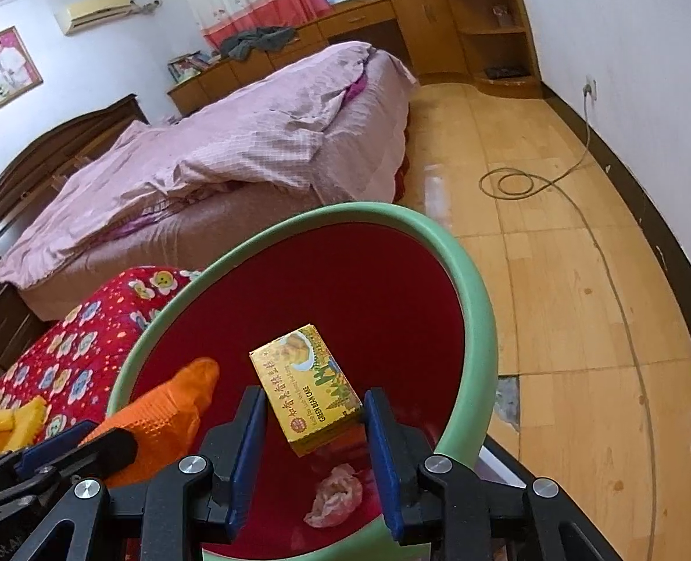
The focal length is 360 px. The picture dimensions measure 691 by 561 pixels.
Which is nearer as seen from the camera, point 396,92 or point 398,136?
point 398,136

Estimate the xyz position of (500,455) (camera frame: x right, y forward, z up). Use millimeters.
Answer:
(179, 345, -192)

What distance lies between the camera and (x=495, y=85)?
1.889m

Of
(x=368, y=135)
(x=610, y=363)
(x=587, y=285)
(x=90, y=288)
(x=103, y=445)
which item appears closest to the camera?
(x=103, y=445)

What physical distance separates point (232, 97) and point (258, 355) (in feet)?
7.287

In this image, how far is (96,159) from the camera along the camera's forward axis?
2125 mm

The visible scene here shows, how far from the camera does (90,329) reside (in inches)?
13.10

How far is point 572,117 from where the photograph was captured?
134.1 cm

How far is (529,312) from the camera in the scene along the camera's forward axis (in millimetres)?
818

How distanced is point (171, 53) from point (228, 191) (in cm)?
353.6

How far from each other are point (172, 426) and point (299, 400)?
93 mm

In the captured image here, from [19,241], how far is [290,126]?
1960 millimetres

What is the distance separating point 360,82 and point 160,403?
1.307 metres

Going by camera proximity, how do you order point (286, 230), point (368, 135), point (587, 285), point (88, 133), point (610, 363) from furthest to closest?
point (88, 133) → point (368, 135) → point (587, 285) → point (610, 363) → point (286, 230)

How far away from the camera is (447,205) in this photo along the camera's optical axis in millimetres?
1257

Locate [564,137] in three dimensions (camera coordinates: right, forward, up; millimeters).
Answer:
(1039, 1370, 685)

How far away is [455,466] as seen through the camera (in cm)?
7.4

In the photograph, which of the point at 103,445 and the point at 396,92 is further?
the point at 396,92

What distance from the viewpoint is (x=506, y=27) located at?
5.265 ft

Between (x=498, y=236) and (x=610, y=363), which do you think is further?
(x=498, y=236)

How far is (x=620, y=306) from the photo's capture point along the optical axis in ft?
2.353

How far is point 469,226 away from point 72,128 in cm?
276.6

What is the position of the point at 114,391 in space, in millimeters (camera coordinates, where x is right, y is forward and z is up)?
(-161, 205, -76)
